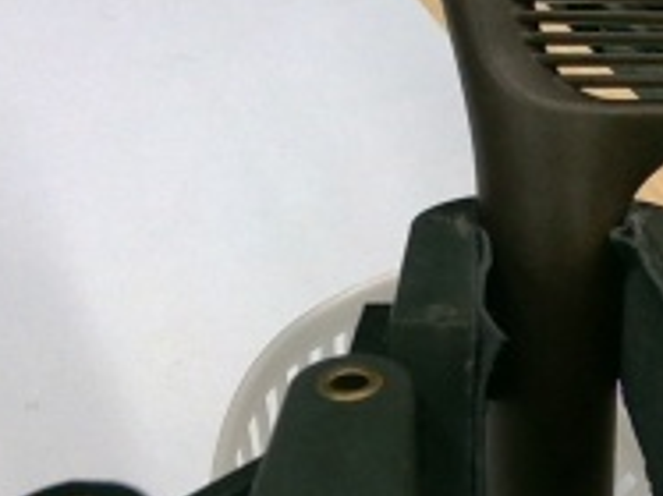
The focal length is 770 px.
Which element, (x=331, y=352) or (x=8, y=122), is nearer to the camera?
(x=331, y=352)

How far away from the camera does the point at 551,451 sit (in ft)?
0.301

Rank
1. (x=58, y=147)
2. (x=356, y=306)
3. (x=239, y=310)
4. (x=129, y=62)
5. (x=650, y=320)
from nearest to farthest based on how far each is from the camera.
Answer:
(x=650, y=320)
(x=356, y=306)
(x=239, y=310)
(x=58, y=147)
(x=129, y=62)

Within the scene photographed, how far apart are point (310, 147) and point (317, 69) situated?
0.054 m

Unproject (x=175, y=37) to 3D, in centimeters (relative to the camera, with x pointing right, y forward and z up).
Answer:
(-7.2, 38.2, 10.0)

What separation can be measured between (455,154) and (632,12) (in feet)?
0.863

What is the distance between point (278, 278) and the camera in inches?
11.73

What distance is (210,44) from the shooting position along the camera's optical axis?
381 millimetres

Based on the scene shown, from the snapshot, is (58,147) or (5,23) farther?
(5,23)

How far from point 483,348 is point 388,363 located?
0.010 m

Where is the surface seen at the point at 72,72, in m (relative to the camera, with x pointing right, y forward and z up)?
(-0.110, 0.361, 0.077)

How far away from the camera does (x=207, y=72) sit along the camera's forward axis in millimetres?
369

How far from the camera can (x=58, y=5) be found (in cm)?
38.9

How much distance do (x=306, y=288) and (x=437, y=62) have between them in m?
0.156

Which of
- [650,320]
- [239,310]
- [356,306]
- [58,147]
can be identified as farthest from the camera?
[58,147]

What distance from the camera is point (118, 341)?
0.278 metres

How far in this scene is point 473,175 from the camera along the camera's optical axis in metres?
0.338

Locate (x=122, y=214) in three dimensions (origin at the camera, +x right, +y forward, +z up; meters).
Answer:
(-0.077, 0.313, 0.013)

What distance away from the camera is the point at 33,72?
0.359 metres

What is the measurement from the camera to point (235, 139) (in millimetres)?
343

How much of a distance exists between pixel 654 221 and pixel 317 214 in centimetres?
23.4

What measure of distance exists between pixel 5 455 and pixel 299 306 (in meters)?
0.100

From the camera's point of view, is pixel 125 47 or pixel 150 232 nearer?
pixel 150 232
